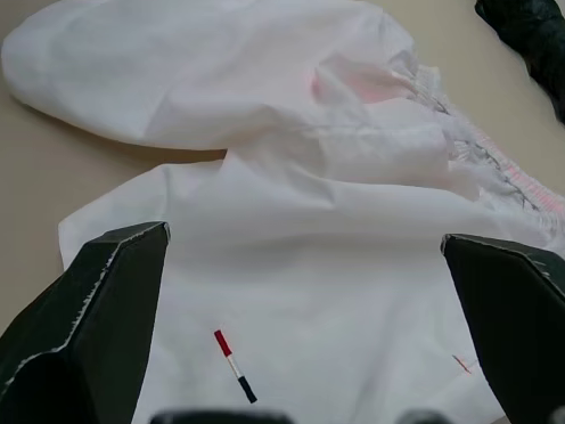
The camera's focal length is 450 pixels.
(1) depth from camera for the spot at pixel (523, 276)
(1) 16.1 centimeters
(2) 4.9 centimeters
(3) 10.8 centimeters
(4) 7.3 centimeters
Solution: (4) 7.3 centimeters
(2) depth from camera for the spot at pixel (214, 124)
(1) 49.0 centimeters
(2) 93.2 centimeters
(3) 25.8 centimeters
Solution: (3) 25.8 centimeters
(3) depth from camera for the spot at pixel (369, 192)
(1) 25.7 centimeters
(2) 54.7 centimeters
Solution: (1) 25.7 centimeters
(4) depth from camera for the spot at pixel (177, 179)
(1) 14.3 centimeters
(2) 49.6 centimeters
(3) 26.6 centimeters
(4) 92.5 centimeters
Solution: (3) 26.6 centimeters
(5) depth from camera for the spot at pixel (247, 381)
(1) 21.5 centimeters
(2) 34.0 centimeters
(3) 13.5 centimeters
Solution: (1) 21.5 centimeters
